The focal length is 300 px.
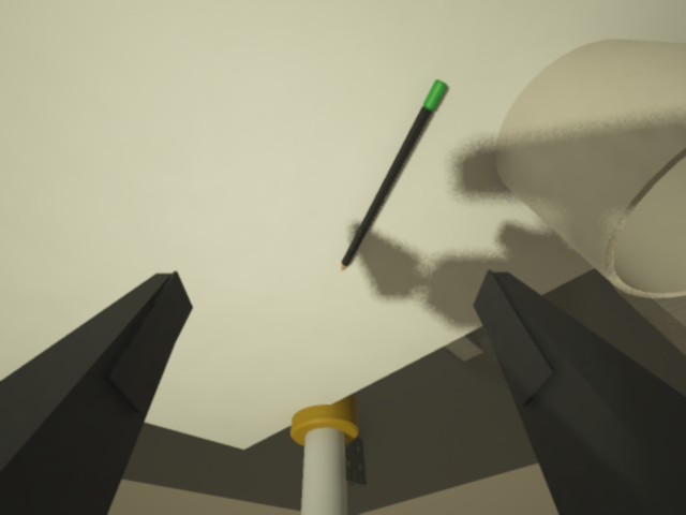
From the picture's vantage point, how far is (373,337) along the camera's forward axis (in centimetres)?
29.4

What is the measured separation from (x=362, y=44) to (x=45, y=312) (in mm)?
321

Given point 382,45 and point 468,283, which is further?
point 468,283

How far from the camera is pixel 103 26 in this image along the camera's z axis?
0.450 ft

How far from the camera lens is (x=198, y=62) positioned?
147 mm

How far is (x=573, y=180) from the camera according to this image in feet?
0.40

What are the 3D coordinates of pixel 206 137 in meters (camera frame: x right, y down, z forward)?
(-0.078, -0.069, 0.170)

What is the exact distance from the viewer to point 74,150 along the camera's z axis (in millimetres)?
171

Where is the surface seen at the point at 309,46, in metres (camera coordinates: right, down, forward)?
(-0.017, -0.103, 0.145)

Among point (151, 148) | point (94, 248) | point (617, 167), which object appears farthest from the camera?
point (94, 248)

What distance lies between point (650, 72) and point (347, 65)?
122 mm

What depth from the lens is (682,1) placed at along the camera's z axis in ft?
0.46

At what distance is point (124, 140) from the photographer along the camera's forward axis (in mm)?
168

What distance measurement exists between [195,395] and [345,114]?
0.35 metres

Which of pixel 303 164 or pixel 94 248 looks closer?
pixel 303 164

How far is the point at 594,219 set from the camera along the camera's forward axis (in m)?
0.11

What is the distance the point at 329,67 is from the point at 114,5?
0.10 meters
